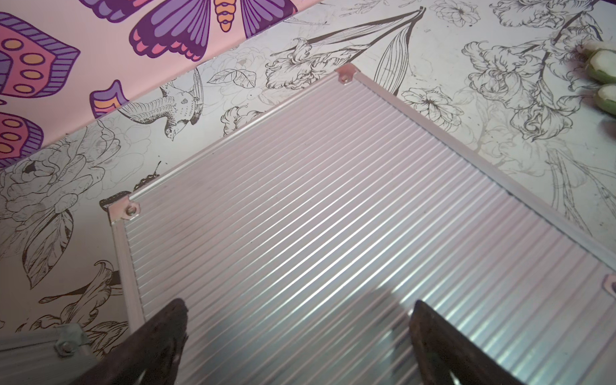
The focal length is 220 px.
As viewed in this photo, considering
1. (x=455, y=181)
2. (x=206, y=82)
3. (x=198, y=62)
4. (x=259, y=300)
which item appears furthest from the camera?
(x=198, y=62)

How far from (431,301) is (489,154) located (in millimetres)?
179

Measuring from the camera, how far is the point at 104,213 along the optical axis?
0.693 feet

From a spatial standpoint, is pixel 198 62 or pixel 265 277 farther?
pixel 198 62

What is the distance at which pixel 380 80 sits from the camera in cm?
26.8

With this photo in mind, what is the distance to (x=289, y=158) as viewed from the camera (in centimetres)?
14.9

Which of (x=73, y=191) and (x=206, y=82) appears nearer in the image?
(x=73, y=191)

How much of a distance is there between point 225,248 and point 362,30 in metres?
0.33

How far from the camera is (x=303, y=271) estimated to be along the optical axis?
115mm

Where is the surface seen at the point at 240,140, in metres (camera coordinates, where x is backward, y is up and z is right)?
(-0.160, 0.036, -0.050)

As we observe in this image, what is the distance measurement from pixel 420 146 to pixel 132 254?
184 mm

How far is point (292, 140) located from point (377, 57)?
0.675ft

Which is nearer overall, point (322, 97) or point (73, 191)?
point (322, 97)

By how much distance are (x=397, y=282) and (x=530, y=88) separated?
281 millimetres

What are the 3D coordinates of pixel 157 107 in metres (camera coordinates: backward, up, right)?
(-0.269, 0.100, -0.188)

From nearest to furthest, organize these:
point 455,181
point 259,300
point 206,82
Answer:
point 259,300 < point 455,181 < point 206,82

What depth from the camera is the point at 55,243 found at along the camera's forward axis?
0.20 metres

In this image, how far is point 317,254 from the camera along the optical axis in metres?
0.12

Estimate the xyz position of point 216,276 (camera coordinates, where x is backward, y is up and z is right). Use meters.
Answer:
(-0.118, -0.042, -0.049)

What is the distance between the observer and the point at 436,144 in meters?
0.14

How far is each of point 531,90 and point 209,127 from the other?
35.3 cm

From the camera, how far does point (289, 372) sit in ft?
0.32

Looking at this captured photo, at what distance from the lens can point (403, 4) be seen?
0.33 m
